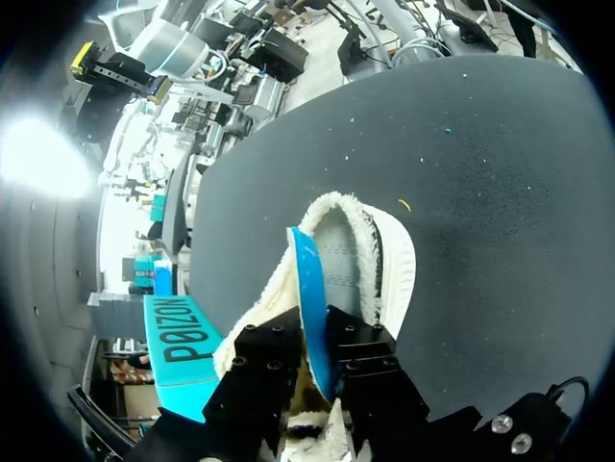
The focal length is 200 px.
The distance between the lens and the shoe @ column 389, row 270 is 10.4 centimetres.
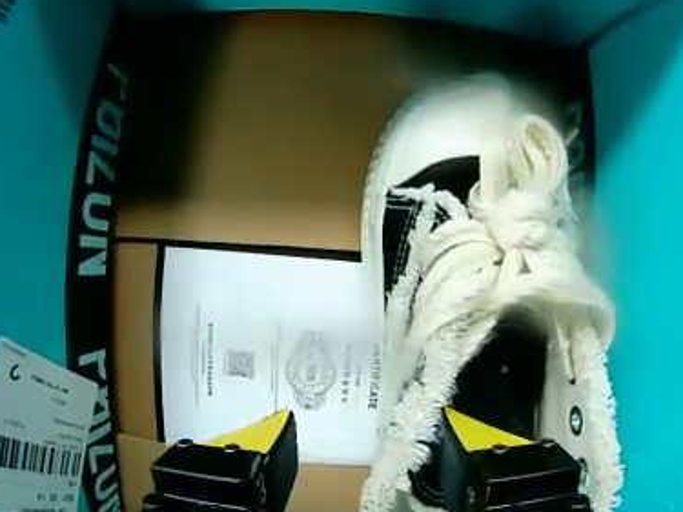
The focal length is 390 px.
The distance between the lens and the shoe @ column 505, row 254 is 10.5 centimetres.
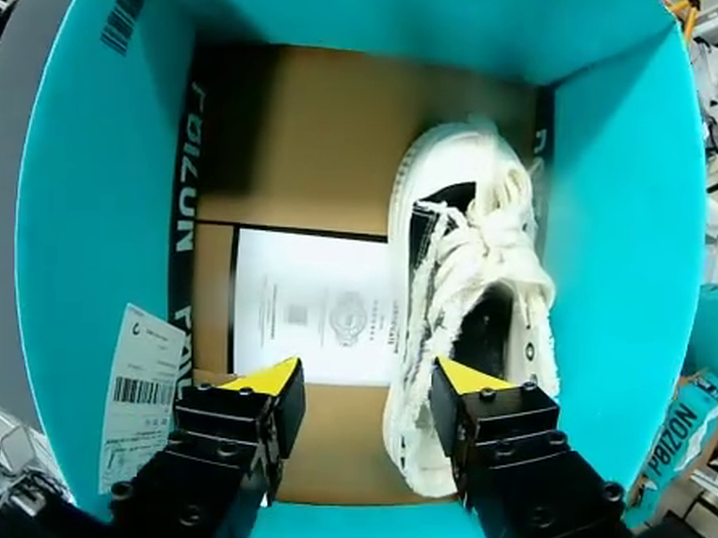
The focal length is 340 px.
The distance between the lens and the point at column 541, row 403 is 7.7 centimetres.
